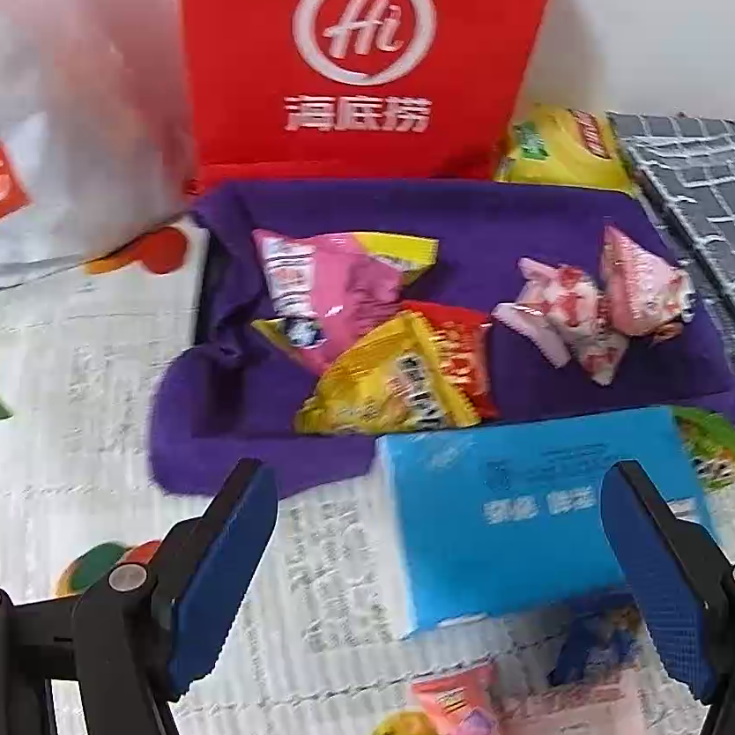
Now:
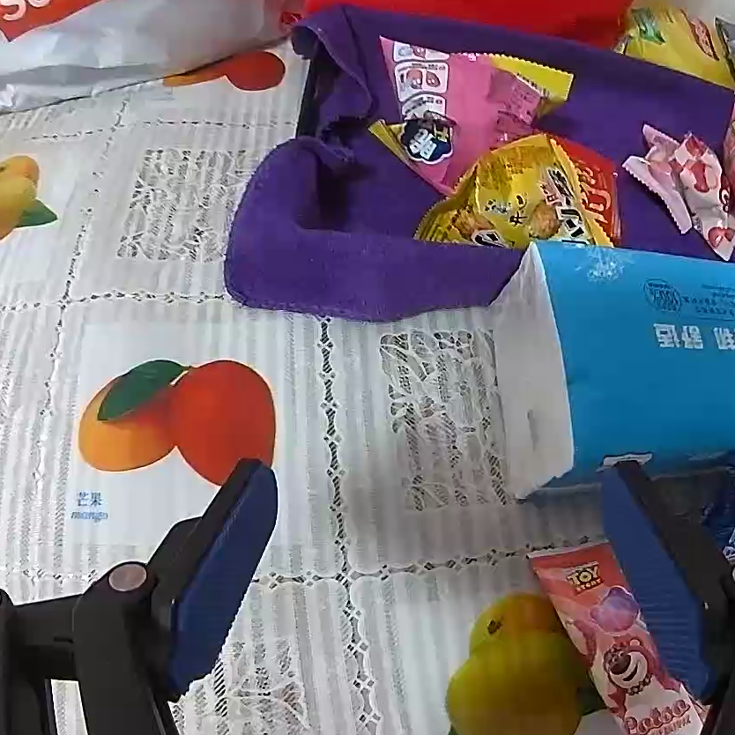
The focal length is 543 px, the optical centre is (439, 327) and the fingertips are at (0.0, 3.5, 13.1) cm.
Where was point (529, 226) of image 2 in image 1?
[382, 418]
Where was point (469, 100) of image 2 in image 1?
[330, 294]
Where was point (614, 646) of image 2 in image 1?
out of view
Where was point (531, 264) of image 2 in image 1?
[383, 459]
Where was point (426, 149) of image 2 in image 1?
[304, 336]
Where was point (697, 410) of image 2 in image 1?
[528, 572]
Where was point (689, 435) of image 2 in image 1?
[522, 593]
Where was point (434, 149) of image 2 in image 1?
[311, 335]
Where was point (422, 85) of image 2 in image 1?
[288, 285]
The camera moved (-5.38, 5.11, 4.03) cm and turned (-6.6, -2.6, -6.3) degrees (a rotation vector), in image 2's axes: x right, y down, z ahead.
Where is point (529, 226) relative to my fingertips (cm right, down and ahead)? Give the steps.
In image 1: (382, 418)
Lens distortion: small
With the camera's turn undone = (382, 418) rotated by (6.6, 2.6, 6.3) degrees = (401, 349)
Parallax in x = 401 − 529 = -128 px
Pixels from centre = 401 − 439 = -38 px
Depth = (focal length × move right − pixels from centre × move ahead) ÷ parallax = (543 × (-5.38) − (-38) × 4.03) ÷ (-128) = (-2921.34 − (-153.14)) ÷ (-128) = -2768.2 ÷ (-128) = 21.6 cm
Right of the camera = (x − centre x) × depth ÷ focal length = (529 − 439) × 21.6 ÷ 543 = 3.6 cm
Down from the camera = (y − centre y) × depth ÷ focal length = (226 − 327) × 21.6 ÷ 543 = -4.0 cm
Offset = (right, down, depth) − fingertips = (3.6, -4.0, 21.6) − (0.0, 3.5, 13.1) = (3.6, -7.5, 8.5) cm
Would the fingertips close on that exact spot? no
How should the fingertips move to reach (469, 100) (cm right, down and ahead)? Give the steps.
In image 1: (330, 294)
Lens distortion: too large to triangulate
Depth by eye ≈ 23.4 cm
Right of the camera ≈ 1.4 cm
Down from the camera ≈ -10.5 cm
Offset = (right, down, depth) − fingertips = (1.4, -10.5, 23.4) − (0.0, 3.5, 13.1) = (1.4, -14.0, 10.3) cm
Would the fingertips close on that exact spot? no
